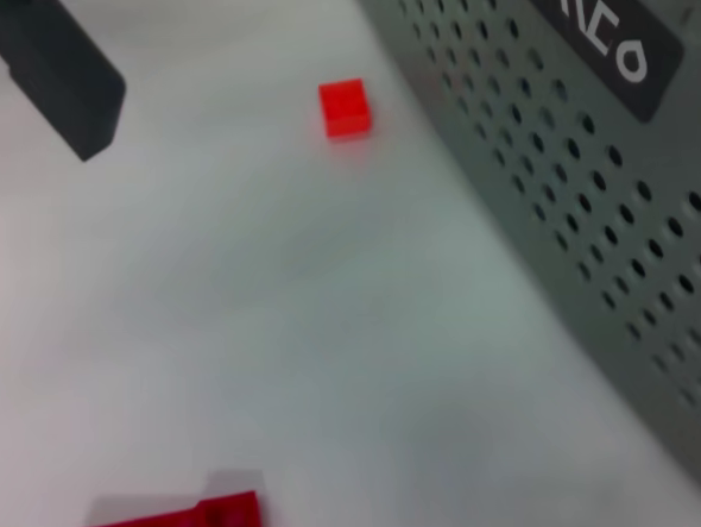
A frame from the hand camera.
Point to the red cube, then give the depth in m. x=342, y=108, 0.246 m
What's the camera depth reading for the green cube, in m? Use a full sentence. I don't see any green cube in this image.
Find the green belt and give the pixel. I can't spot any green belt.
